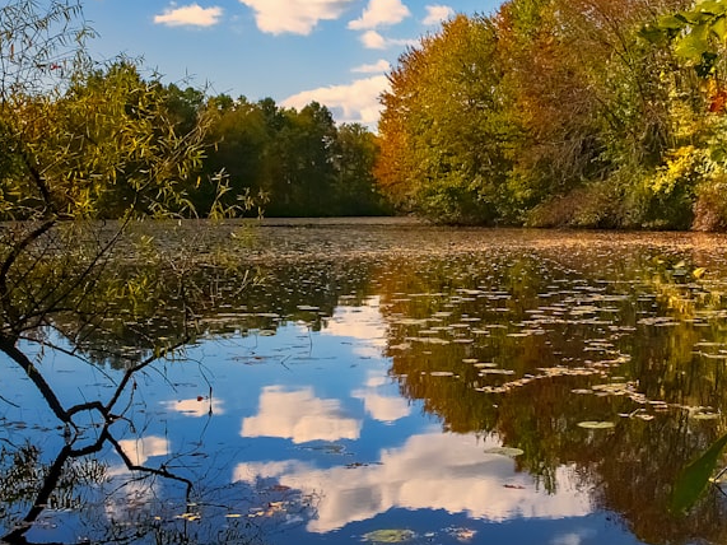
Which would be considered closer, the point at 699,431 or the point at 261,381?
the point at 699,431

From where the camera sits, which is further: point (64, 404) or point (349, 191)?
point (349, 191)

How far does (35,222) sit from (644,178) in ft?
86.9

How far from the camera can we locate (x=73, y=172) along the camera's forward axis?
6704 mm

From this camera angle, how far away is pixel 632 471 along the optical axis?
5.55 metres

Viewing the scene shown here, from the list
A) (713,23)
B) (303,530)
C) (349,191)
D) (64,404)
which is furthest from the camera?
(349,191)

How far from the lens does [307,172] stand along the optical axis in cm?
6278

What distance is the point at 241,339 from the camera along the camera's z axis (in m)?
11.4

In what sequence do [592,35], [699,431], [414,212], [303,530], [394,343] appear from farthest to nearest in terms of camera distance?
[414,212] → [592,35] → [394,343] → [699,431] → [303,530]

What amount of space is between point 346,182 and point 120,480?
62.0 metres

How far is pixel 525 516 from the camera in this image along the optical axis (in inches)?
195

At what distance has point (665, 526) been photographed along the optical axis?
15.4ft

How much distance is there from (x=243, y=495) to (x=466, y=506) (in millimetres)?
1370

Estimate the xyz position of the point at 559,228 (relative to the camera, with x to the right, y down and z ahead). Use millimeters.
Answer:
(8393, -1874, 36468)

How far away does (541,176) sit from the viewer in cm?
3742

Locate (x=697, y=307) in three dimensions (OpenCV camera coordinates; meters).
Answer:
(4.95, 0.53, 12.53)

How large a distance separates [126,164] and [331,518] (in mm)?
3379

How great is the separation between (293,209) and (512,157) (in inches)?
1091

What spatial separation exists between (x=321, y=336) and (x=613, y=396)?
16.0ft

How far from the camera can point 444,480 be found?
5627mm

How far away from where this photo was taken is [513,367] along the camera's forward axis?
8.74m

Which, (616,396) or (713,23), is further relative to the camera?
(616,396)

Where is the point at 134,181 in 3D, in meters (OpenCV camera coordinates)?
(-1.75, -0.71, 6.84)
